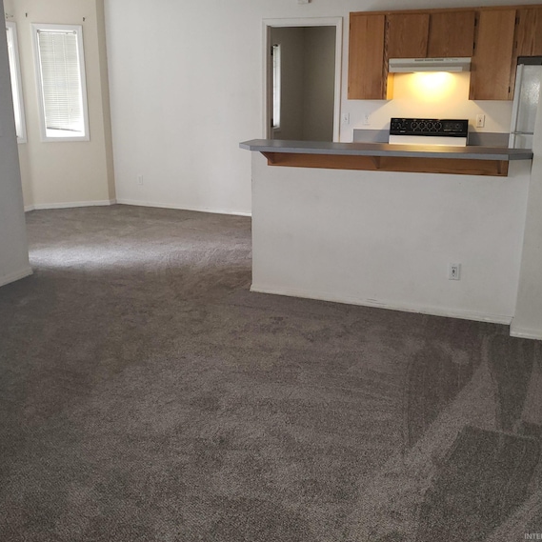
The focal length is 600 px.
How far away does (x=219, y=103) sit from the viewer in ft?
22.3

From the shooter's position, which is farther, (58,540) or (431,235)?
(431,235)

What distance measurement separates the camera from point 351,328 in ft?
12.1

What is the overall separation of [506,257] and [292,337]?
4.56ft

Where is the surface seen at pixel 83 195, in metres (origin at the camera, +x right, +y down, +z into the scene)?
(-2.36, -0.95, 7.61)

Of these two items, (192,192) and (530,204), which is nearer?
(530,204)

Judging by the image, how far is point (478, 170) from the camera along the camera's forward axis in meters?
3.59

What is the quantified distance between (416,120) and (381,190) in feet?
7.70

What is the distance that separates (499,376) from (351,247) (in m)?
1.36

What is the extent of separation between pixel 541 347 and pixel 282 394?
1589 millimetres

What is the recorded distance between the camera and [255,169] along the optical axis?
4.16 m

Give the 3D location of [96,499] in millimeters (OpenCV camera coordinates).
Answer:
(-611, 801, 2140)

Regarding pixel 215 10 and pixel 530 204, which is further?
pixel 215 10

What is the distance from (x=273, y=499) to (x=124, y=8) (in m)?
6.48

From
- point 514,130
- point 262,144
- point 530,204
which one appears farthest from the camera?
point 514,130

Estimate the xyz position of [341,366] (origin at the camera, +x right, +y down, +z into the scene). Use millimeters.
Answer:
(372, 502, 3181)

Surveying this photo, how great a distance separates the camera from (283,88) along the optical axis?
8.31 meters

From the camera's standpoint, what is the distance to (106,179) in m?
7.62

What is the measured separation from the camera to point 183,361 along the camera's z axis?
3.24 metres

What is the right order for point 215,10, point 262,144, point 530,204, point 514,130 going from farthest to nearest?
point 215,10, point 514,130, point 262,144, point 530,204

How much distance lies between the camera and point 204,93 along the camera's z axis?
22.5 feet

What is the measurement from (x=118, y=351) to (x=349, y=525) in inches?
70.6

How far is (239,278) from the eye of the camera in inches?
184
